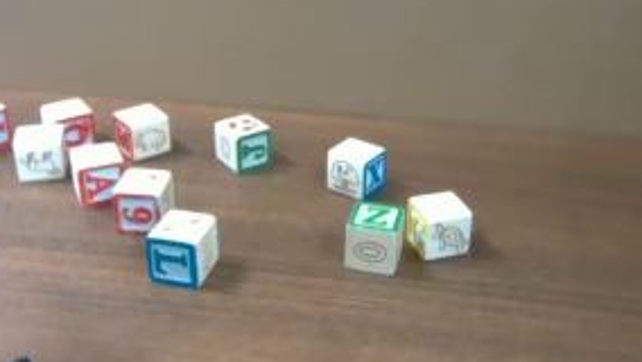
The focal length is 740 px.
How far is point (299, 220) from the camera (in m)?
0.485
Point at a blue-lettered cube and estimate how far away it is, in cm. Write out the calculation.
Location: (356, 157)
Edge pixels: (328, 168), (385, 168)
Size in pixels = 385 - 328 = 57 px
Real size ~ 3.9 cm
Depth = focal length * real size / size in pixels = 740 * 3.9 / 57 = 50.6 cm
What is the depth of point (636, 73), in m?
0.616
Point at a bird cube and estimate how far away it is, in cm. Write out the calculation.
Location: (181, 247)
Edge pixels: (181, 211), (181, 286)
Size in pixels = 286 - 211 = 75 px
Real size ~ 4.2 cm
Depth = focal length * real size / size in pixels = 740 * 4.2 / 75 = 41.4 cm
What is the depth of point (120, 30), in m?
0.625
